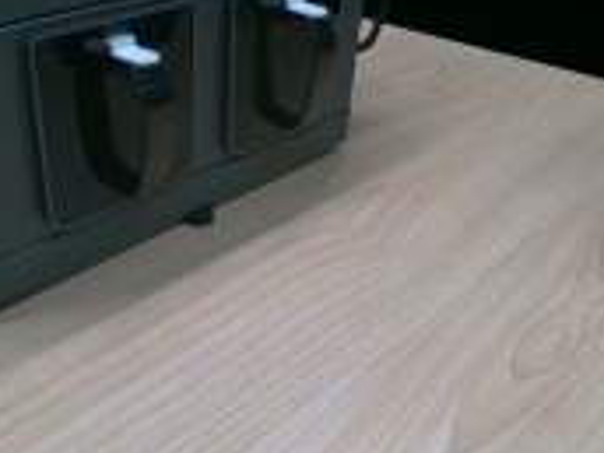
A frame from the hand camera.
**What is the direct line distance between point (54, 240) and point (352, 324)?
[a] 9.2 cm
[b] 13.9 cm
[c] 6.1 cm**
[b]

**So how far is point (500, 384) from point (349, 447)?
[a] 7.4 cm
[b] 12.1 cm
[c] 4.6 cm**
[a]

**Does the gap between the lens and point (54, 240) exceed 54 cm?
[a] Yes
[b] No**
[b]

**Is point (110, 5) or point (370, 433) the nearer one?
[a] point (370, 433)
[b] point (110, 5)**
[a]

